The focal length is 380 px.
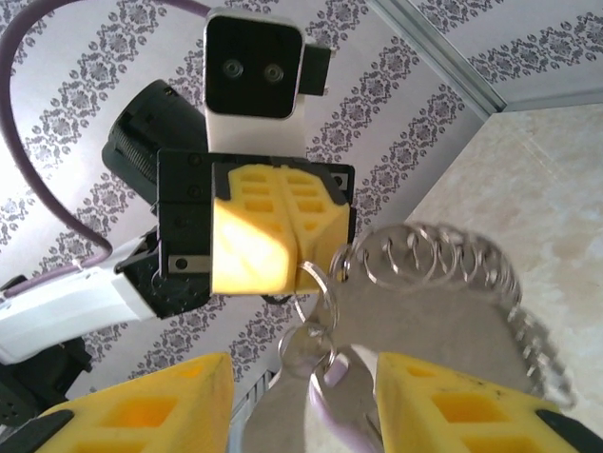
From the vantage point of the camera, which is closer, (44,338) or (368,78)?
(44,338)

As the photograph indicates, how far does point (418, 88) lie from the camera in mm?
734

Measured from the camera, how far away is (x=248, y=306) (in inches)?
31.14

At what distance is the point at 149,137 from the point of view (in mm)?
232

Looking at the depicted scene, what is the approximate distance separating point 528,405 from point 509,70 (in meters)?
0.719

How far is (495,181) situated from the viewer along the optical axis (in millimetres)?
575

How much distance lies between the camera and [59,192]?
2.261 feet

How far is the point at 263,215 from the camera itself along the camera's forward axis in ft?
0.417

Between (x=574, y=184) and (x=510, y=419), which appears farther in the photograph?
(x=574, y=184)

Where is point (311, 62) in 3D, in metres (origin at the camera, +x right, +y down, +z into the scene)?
(0.005, -0.076, 0.174)

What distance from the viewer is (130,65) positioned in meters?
0.657

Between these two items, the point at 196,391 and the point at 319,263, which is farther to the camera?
the point at 319,263

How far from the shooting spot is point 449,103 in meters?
0.748

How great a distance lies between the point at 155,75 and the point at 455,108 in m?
0.578

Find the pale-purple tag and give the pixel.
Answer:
(327, 418)

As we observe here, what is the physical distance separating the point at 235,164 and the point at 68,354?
370 millimetres

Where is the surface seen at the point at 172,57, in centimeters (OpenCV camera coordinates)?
(-22.9, -30.0, 66.4)

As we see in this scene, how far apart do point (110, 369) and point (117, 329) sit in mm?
95
